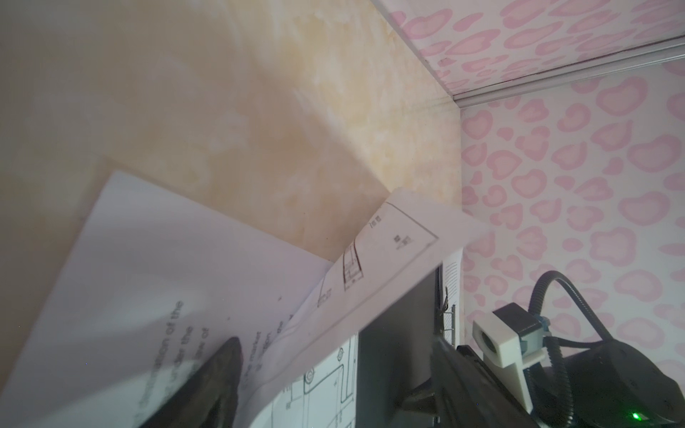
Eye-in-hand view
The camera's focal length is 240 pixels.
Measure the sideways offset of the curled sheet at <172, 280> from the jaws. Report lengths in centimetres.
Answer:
left 5.3
